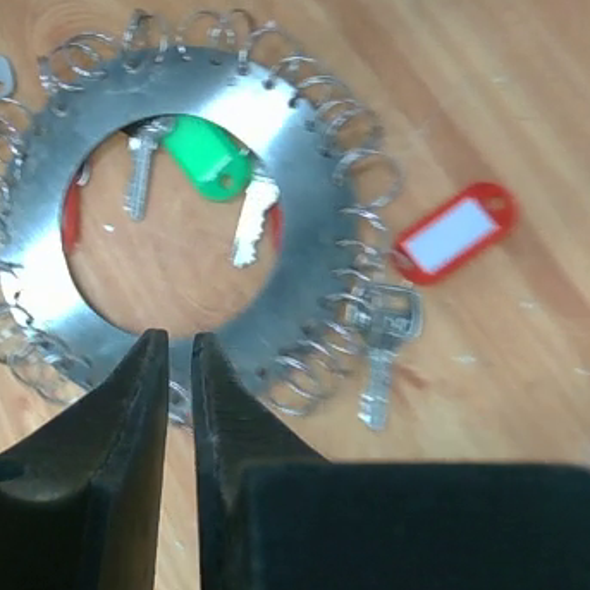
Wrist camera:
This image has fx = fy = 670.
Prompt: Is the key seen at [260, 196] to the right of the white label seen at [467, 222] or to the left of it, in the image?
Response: left

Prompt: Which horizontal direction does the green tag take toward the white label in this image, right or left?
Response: right

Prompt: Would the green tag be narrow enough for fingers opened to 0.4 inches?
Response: nope

